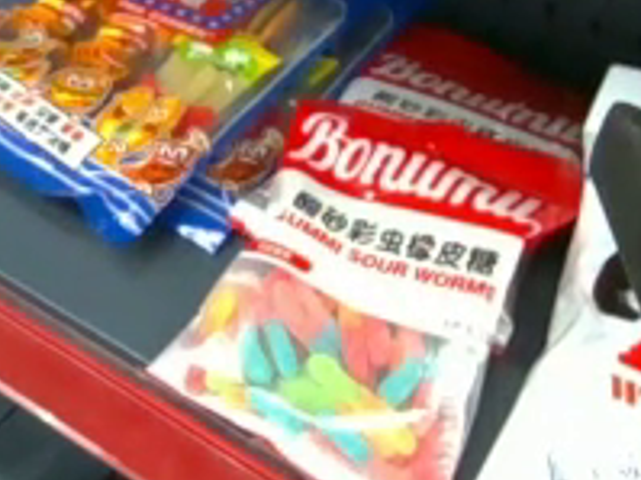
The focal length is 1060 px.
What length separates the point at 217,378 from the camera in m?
0.417

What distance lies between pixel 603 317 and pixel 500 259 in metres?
0.041

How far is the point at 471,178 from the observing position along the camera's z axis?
453mm

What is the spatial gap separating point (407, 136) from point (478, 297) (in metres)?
0.083

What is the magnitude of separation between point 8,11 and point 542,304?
0.290 metres

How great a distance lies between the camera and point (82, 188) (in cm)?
45.6

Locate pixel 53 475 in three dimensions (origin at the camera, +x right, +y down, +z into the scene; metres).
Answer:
(-0.212, 0.188, 0.842)

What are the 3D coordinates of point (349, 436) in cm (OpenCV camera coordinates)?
(0.9, 7.1, 40.6)

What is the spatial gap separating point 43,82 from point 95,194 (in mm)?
73

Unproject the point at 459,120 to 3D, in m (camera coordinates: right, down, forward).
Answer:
(0.063, -0.056, 0.522)

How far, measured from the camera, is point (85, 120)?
473 millimetres

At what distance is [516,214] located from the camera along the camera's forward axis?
1.431ft

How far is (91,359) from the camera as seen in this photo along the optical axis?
1.432 feet

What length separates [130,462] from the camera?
44.1 cm

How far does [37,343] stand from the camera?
443mm

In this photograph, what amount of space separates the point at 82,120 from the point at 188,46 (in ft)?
0.237

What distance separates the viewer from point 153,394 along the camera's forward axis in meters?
0.427
